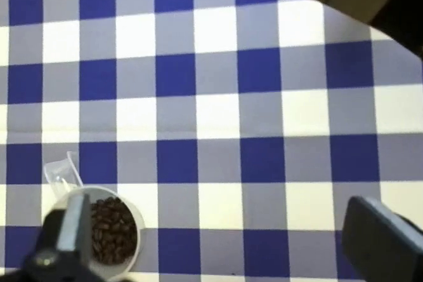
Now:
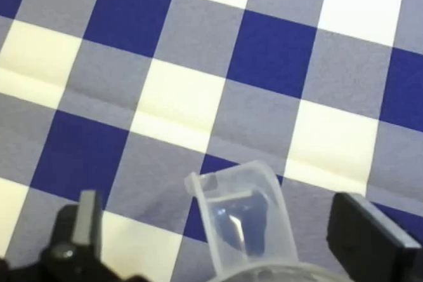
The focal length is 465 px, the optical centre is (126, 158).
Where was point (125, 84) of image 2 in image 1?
[34, 119]
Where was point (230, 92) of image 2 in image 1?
[83, 107]
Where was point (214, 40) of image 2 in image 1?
[69, 83]
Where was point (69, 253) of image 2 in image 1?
on the gripper
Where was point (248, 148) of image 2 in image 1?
[98, 133]
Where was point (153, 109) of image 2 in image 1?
[49, 128]
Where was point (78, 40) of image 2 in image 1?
[5, 105]
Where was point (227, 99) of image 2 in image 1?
[82, 111]
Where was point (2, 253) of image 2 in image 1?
[4, 217]
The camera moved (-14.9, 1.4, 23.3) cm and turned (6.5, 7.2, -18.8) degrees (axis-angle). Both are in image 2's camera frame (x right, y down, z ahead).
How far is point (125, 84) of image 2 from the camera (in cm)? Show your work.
Same point in image 1: (34, 119)
Lens distortion: small
With the camera's turn undone = (34, 119) rotated by (-6.5, -7.2, 18.8) degrees = (-17, 133)
Shift in x = -17 - 125 = -142 px
Pixels from centre = -17 - 126 = -143 px
Depth = (focal length * move right - pixels from centre * move ahead) / shift = (465 * (-14.9) - (-143) * 23.3) / (-142) = (-6928.5 - (-3331.9)) / (-142) = -3596.6 / (-142) = 25.3 cm
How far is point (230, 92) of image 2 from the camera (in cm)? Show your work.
Same point in image 1: (83, 107)
Lens distortion: small
With the camera's turn undone = (83, 107) rotated by (-6.5, -7.2, 18.8) degrees = (35, 138)
Shift in x = 35 - 230 = -195 px
Pixels from centre = 35 - 126 = -91 px
Depth = (focal length * move right - pixels from centre * move ahead) / shift = (465 * (-14.9) - (-91) * 23.3) / (-195) = (-6928.5 - (-2120.3)) / (-195) = -4808.2 / (-195) = 24.7 cm
